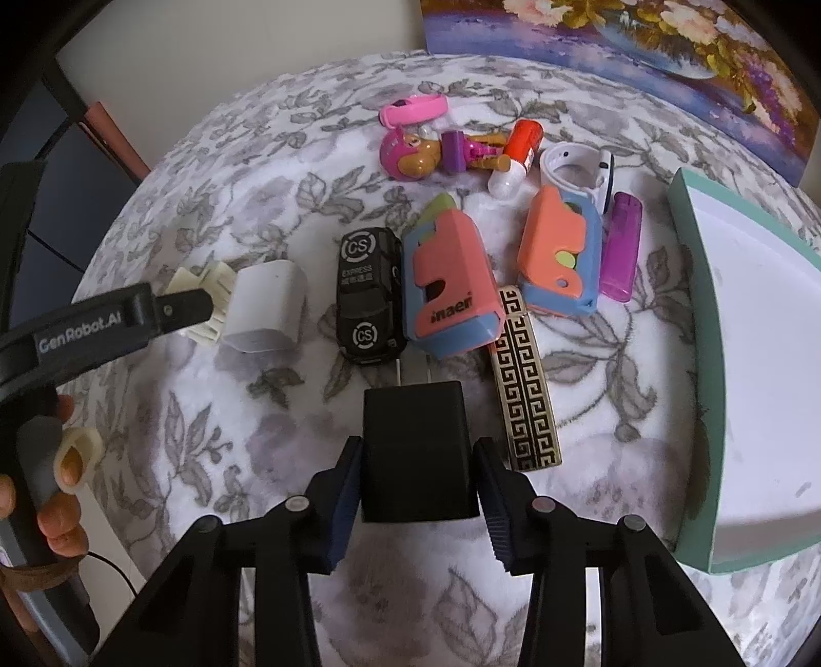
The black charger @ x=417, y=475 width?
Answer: Measured across, the black charger @ x=417, y=475 comes to 0.037 metres.
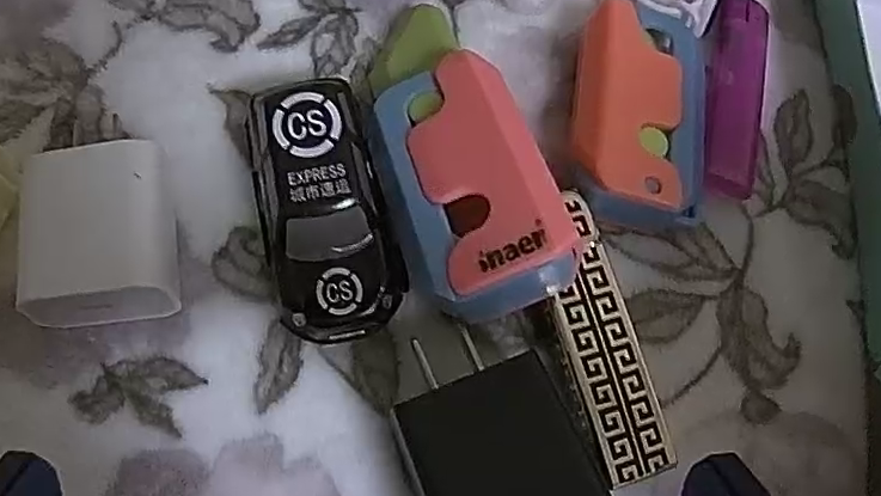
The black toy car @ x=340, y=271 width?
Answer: Measured across, the black toy car @ x=340, y=271 comes to 0.031 metres.
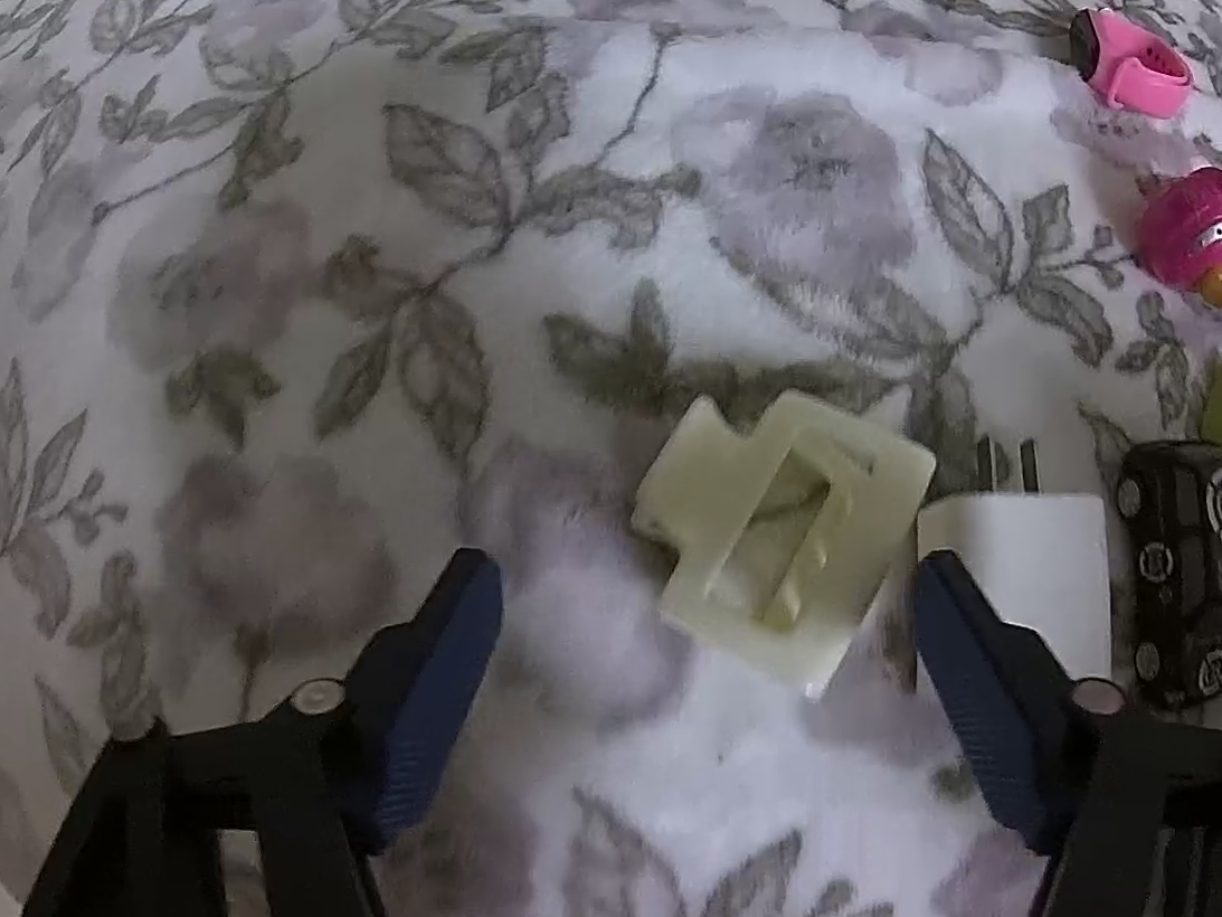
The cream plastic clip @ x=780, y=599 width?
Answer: Measured across, the cream plastic clip @ x=780, y=599 comes to 0.046 metres.
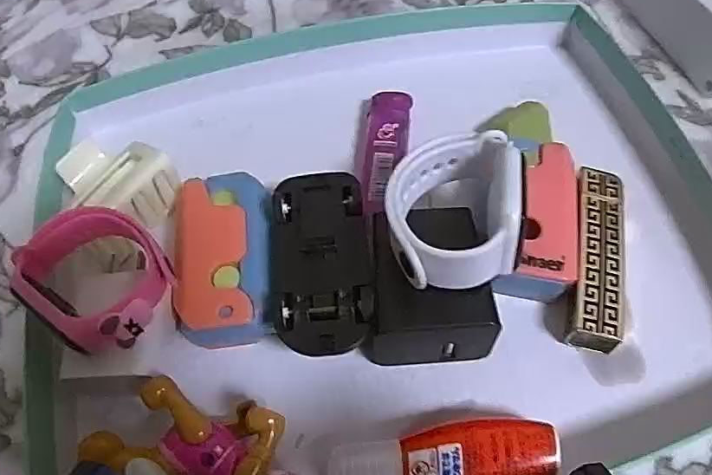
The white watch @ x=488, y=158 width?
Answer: Measured across, the white watch @ x=488, y=158 comes to 0.043 metres.
